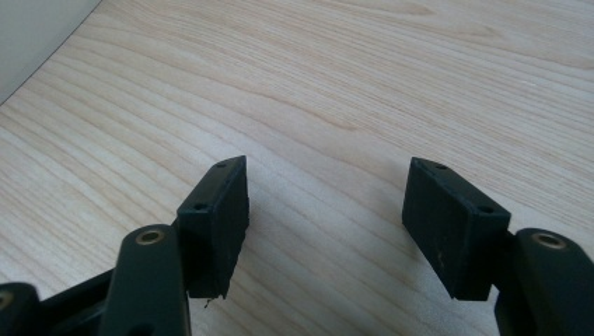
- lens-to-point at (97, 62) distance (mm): 148
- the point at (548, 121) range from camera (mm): 129
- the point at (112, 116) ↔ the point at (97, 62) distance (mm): 39
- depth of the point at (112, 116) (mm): 131
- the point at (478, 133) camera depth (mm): 126
